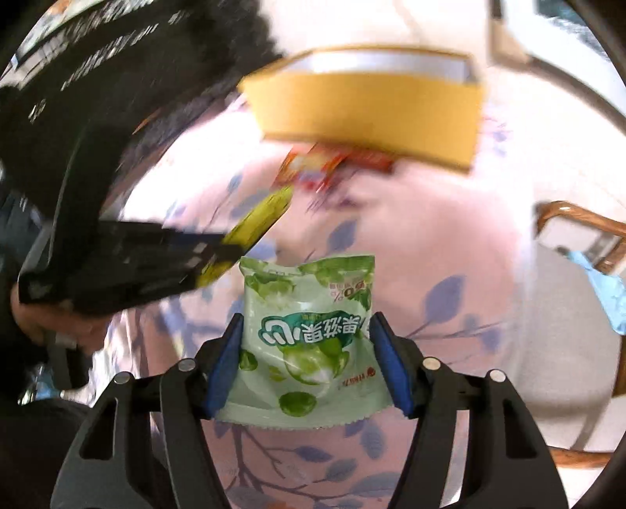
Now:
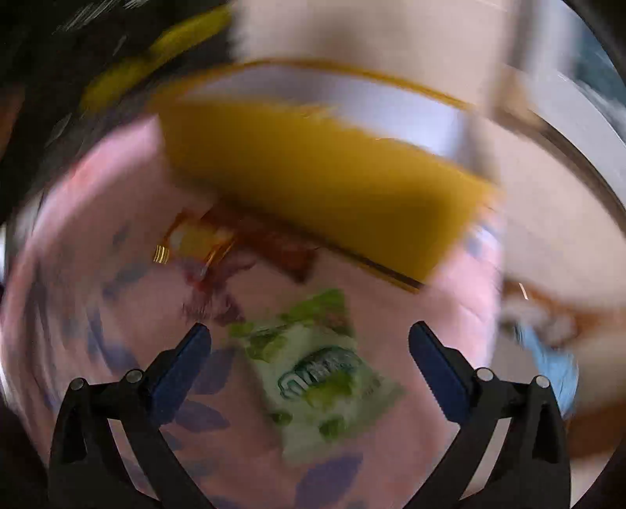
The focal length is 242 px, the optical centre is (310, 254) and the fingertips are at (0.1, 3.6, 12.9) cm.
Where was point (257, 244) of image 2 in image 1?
[354, 161]
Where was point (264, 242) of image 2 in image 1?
[358, 159]
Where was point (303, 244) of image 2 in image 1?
[384, 157]
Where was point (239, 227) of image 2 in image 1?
[338, 152]
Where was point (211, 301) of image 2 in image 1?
[329, 198]
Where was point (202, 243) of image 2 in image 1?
[315, 164]
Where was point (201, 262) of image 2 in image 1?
[318, 174]
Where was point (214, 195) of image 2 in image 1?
[310, 140]
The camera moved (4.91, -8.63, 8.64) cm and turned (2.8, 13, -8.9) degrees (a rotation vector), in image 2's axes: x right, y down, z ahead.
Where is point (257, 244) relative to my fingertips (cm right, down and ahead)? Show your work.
In image 1: (354, 161)
Lens distortion: too large to triangulate
Estimated depth: about 19.7 cm
Right of the camera = (x - centre x) * depth / focal length = (257 - 310) * 19.7 / 242 = -4.3 cm
Down from the camera = (y - centre y) * depth / focal length = (244 - 254) * 19.7 / 242 = -0.8 cm
From the fingertips = (right, down, depth) - fingertips = (-4.3, -0.8, 19.7) - (0.1, 3.6, 12.9) = (-4.4, -4.4, 6.8) cm
Between the fingers? no
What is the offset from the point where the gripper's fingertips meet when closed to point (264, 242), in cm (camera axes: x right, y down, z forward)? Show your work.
In image 1: (358, 159)
Lens distortion: too large to triangulate
Estimated depth: about 19.7 cm
Right of the camera = (x - centre x) * depth / focal length = (264 - 310) * 19.7 / 242 = -3.7 cm
Down from the camera = (y - centre y) * depth / focal length = (242 - 254) * 19.7 / 242 = -1.0 cm
From the fingertips = (right, down, depth) - fingertips = (-3.7, -1.0, 19.7) - (0.1, 3.6, 12.9) = (-3.8, -4.6, 6.8) cm
Between the fingers? no
